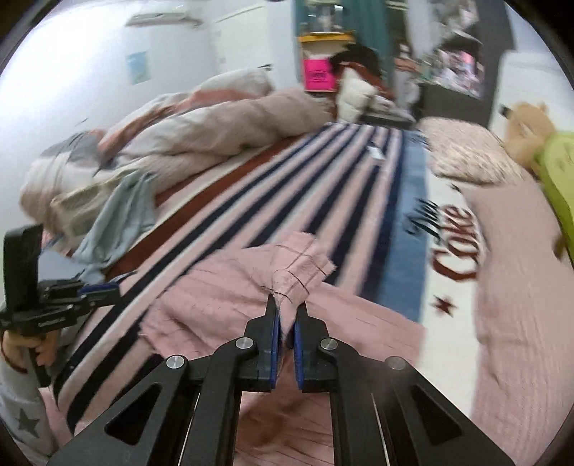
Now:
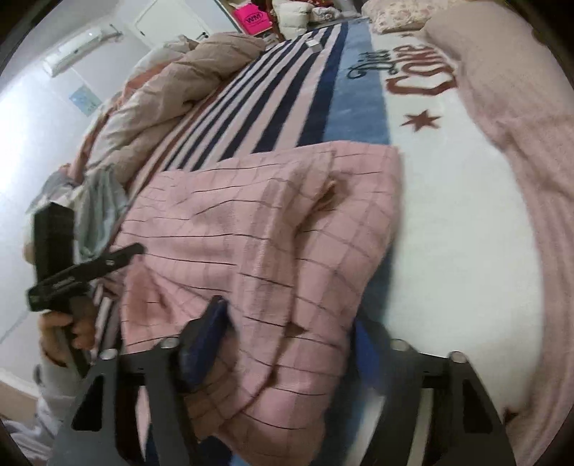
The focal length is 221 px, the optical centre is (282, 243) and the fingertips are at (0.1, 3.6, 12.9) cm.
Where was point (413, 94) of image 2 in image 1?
[445, 275]
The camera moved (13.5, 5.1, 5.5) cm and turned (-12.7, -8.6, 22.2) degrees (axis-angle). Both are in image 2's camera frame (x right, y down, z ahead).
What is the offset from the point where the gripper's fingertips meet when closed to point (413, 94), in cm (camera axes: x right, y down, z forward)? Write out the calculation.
Match in image 1: (445, 275)
Lens distortion: too large to triangulate
Depth by eye ≈ 16.5 cm
Right of the camera ≈ 14.2 cm
Down from the camera ≈ -16.2 cm
Offset = (right, down, depth) - fingertips = (14.2, -16.2, 16.5) - (0.1, 3.6, 12.9) = (14.1, -19.8, 3.6) cm
Would closing now pinch that exact spot? no
